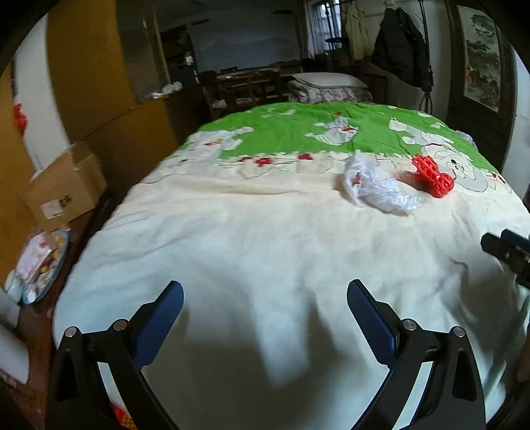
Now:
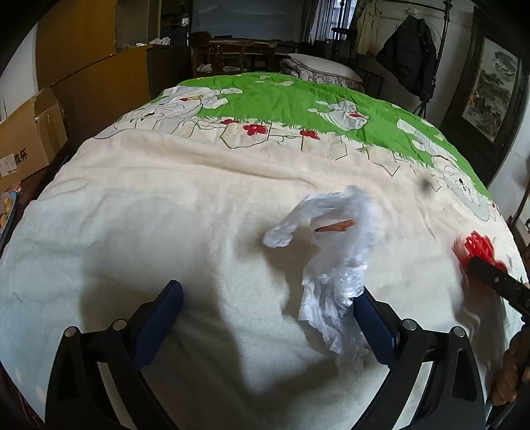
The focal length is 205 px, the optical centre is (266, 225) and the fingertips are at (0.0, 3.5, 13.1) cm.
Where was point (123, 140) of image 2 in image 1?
[169, 183]
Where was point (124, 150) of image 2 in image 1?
[171, 190]
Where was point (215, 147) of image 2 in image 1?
[236, 179]
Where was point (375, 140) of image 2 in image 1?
[361, 147]
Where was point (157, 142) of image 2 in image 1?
[195, 182]
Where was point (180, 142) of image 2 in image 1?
[212, 180]
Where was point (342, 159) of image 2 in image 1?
[328, 171]
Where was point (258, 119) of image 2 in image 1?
[266, 153]
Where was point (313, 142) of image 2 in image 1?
[307, 163]
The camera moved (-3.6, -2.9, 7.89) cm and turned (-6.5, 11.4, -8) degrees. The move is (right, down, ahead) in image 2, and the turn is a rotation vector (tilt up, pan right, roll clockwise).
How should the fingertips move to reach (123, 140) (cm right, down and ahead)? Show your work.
Same point in image 1: (169, 183)
Lens distortion: too large to triangulate
Depth by eye ≈ 18.0 cm
Right of the camera ≈ -16.8 cm
Down from the camera ≈ -9.9 cm
Offset = (right, down, depth) − fingertips = (-16.8, -9.9, 18.0) − (0.0, 3.5, 13.1) = (-16.8, -13.4, 4.9) cm
Between the fingers? no
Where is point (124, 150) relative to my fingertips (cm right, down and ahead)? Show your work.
Same point in image 1: (171, 190)
Lens distortion: too large to triangulate
Depth by eye ≈ 17.3 cm
Right of the camera ≈ -15.6 cm
Down from the camera ≈ -8.2 cm
Offset = (right, down, depth) − fingertips = (-15.6, -8.2, 17.3) − (0.0, 3.5, 13.1) = (-15.6, -11.7, 4.2) cm
Between the fingers? no
